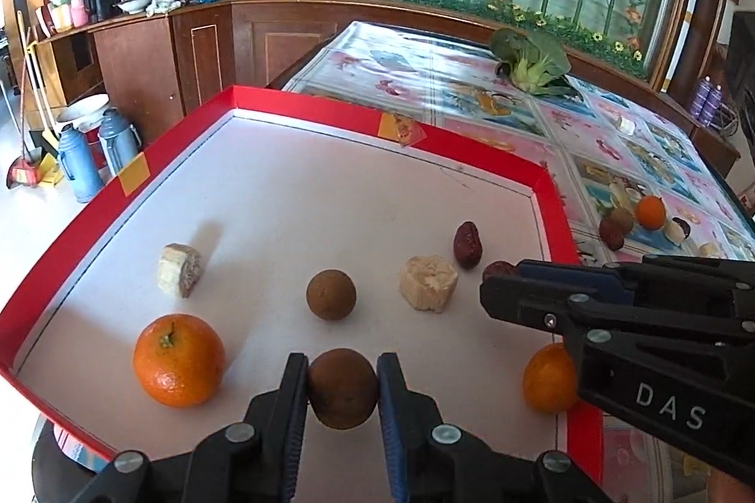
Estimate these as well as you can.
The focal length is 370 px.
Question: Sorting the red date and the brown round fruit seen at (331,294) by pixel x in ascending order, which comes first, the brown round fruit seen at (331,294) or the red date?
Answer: The brown round fruit.

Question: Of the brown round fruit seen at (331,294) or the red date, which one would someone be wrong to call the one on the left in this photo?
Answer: The red date.

